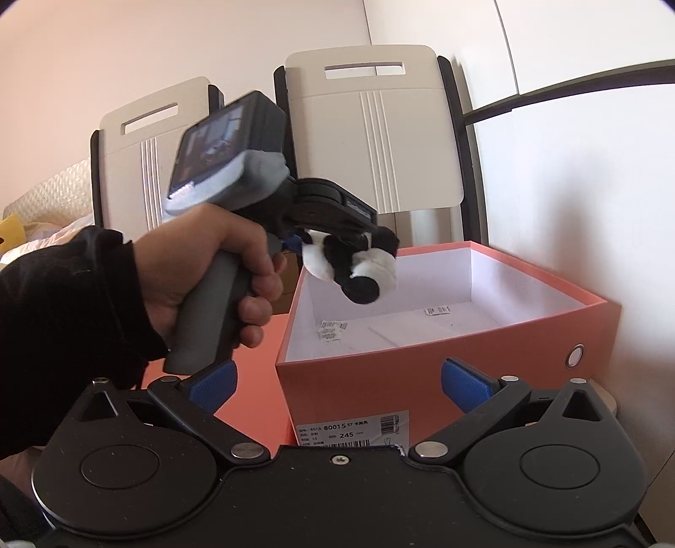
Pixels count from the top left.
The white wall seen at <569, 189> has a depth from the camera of 11.5 inches.
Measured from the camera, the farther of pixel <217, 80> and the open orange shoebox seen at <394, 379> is pixel <217, 80>.
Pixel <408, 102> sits 19.4 inches from the camera.
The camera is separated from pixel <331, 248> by 11.7 inches.
